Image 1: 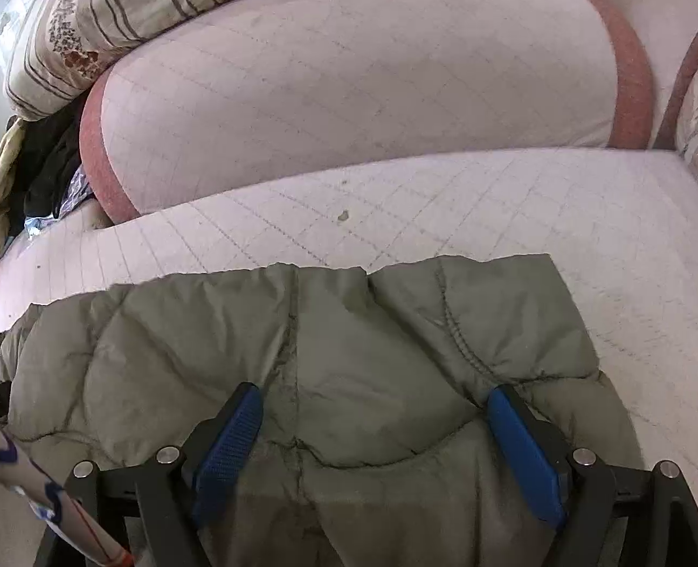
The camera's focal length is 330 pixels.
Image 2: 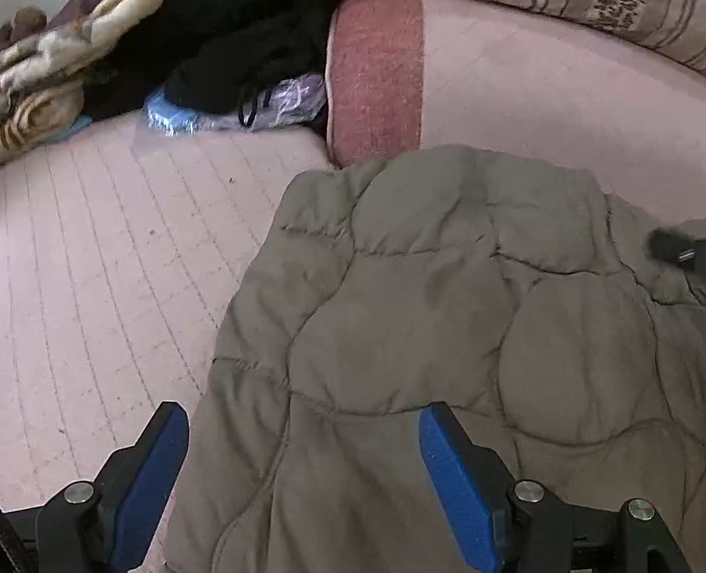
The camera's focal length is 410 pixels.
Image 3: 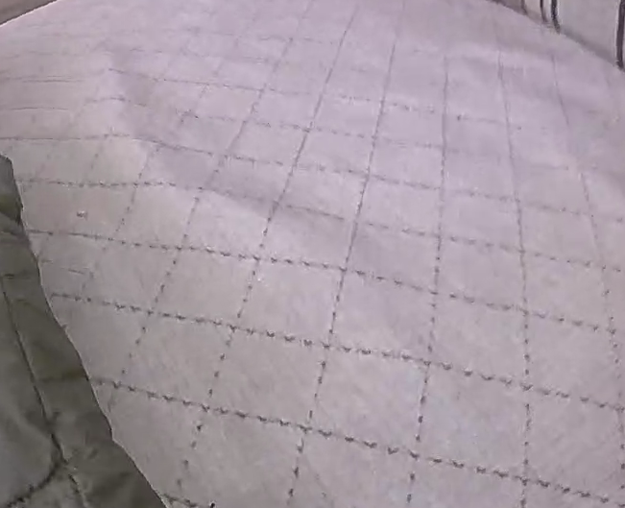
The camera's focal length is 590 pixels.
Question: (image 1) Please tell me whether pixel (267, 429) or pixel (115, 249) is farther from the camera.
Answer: pixel (115, 249)

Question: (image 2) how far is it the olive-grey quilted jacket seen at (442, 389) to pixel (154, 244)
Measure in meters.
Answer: 0.283 m

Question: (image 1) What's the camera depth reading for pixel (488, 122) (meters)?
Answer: 0.289 m

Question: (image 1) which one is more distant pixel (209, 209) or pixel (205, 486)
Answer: pixel (209, 209)

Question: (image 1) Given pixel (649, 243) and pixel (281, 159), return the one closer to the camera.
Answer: pixel (649, 243)

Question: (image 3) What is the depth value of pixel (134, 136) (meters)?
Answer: 0.291 m

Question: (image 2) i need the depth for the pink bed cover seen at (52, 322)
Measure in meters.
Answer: 0.273 m

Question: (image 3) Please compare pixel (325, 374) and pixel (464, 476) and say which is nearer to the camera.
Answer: pixel (464, 476)

